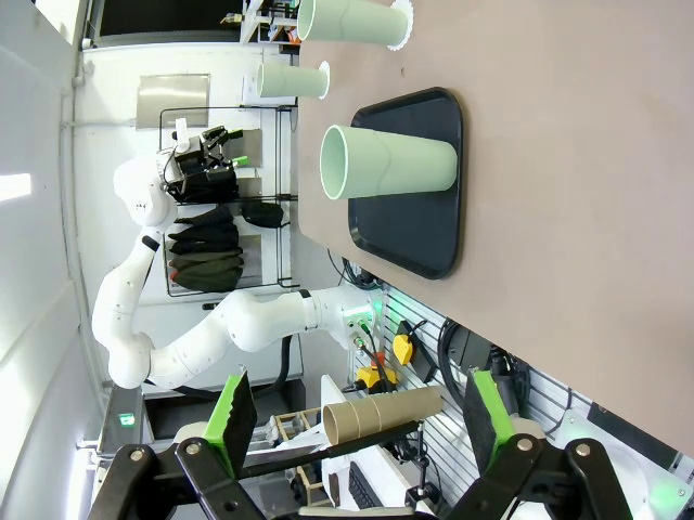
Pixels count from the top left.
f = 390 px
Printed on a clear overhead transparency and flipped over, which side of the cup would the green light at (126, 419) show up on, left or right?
right
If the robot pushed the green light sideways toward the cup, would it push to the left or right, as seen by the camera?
right
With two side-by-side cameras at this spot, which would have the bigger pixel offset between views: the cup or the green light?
the cup
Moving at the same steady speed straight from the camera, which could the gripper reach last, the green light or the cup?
the green light
